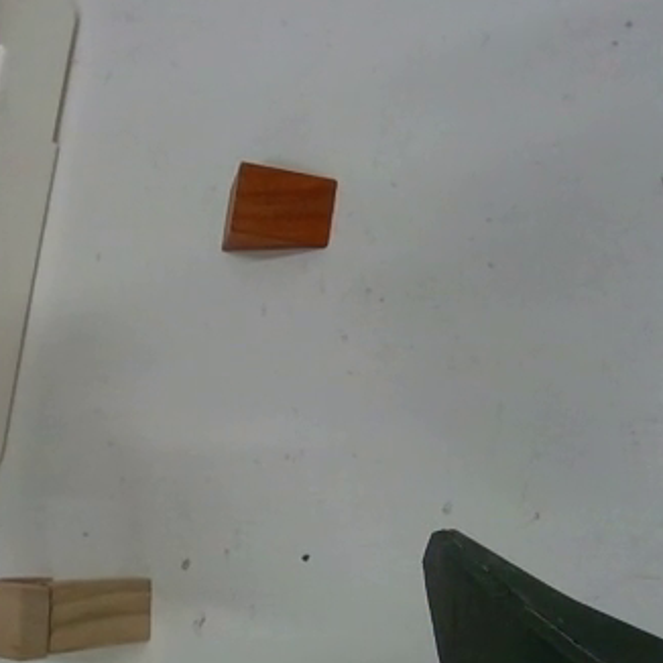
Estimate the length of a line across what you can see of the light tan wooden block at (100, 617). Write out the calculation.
Physical size ≈ 2.9 cm
Opposite edges: (99, 581), (101, 646)
Apparent size = √((101 − 99)² + (646 − 581)²) = 65 px
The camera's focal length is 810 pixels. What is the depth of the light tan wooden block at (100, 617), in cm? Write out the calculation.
Depth = focal length × physical size ÷ apparent size = 810 × 2.9 ÷ 65 = 36.1 cm
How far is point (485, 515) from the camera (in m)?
0.285
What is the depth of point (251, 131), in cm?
37.0
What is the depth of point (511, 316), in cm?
28.6
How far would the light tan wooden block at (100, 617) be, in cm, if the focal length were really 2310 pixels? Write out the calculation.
Depth = focal length × physical size ÷ apparent size = 2310 × 2.9 ÷ 65 = 103.1 cm
